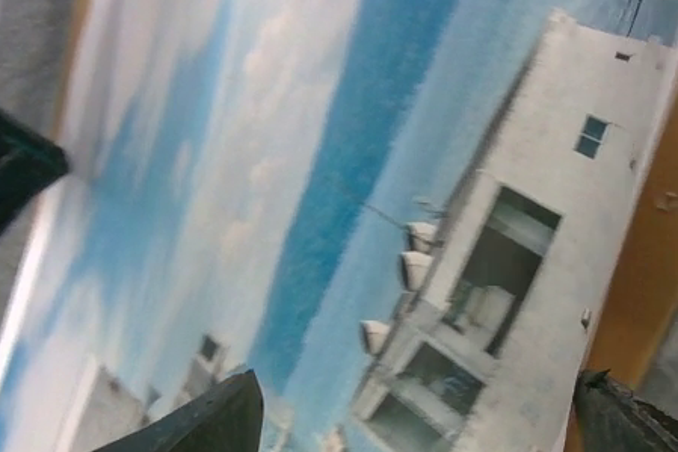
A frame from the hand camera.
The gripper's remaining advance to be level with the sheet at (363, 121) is 0.102 meters.
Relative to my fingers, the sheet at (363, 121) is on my left.
